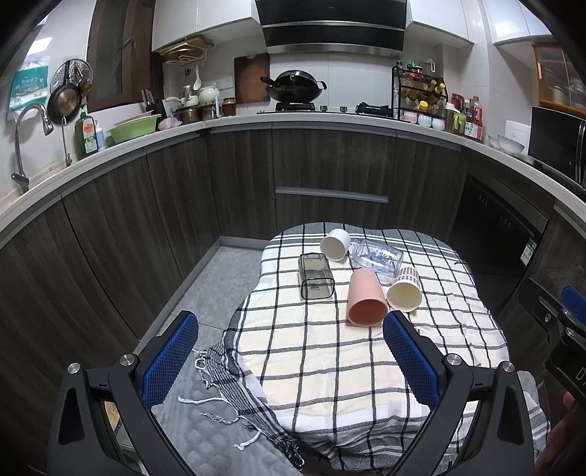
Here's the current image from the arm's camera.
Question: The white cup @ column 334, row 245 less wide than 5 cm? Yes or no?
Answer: no

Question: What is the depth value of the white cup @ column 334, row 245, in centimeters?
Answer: Its depth is about 54.0 cm.

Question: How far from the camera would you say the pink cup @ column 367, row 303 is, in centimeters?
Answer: Depth: 39.0 cm.

